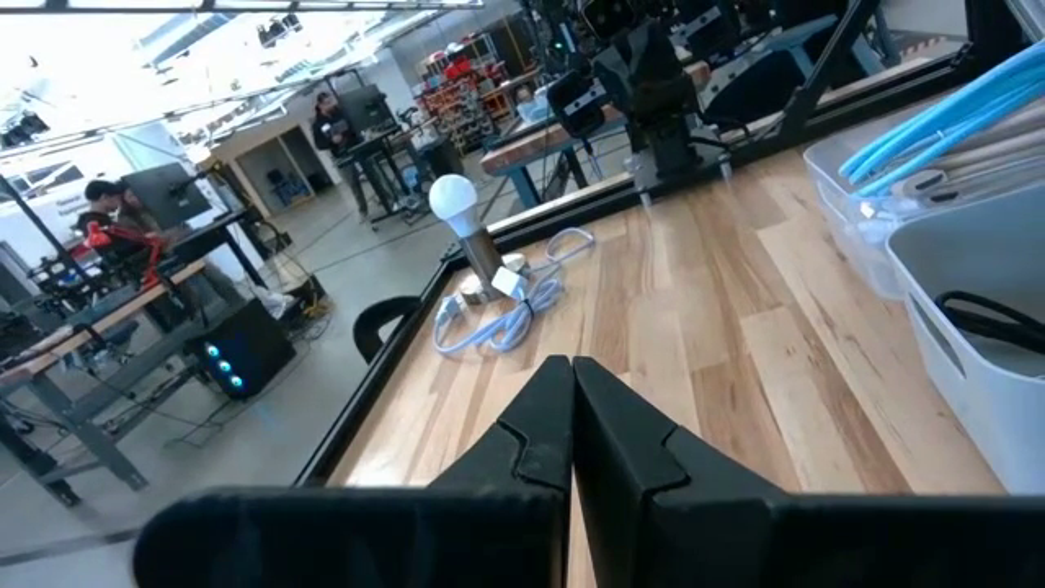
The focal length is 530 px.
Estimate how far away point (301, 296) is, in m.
4.615
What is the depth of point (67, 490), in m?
3.279
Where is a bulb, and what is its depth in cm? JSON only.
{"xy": [451, 195], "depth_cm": 64.8}
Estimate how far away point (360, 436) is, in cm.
50.9
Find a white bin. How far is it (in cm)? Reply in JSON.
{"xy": [970, 250], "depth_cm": 27.6}
